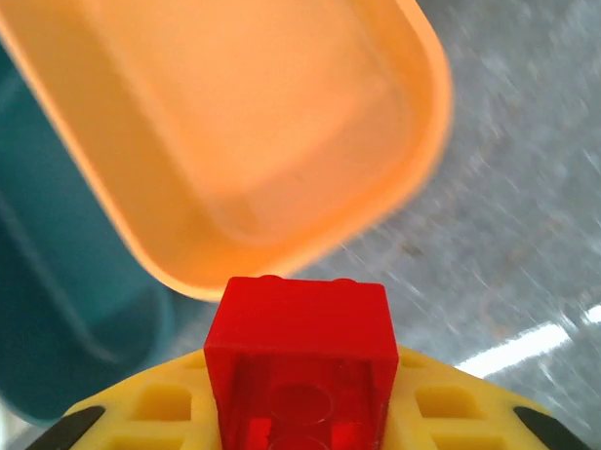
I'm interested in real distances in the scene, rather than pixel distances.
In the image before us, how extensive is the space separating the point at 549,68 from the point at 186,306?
253 mm

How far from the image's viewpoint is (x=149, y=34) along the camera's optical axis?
0.237 meters

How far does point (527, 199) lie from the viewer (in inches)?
7.53

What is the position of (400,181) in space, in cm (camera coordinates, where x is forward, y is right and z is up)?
(14.8, 3.9, 1.7)

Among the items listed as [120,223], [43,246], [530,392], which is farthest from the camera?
[43,246]

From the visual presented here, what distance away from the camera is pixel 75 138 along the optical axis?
18.8 cm

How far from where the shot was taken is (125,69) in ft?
0.797

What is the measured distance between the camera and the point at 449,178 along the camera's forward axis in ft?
0.661

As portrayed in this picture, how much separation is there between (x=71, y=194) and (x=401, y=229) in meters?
0.238

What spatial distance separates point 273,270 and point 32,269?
9.35 inches

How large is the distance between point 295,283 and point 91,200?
0.252m

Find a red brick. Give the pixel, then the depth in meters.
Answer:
(300,346), 0.065 meters

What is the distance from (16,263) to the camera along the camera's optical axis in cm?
29.3

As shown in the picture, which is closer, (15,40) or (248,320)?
(248,320)

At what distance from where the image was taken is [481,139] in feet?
0.635

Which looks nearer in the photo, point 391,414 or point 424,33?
point 391,414

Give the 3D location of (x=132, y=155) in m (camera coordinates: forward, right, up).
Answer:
(0.215, -0.095, 0.039)

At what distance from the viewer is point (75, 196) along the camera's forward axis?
0.282m
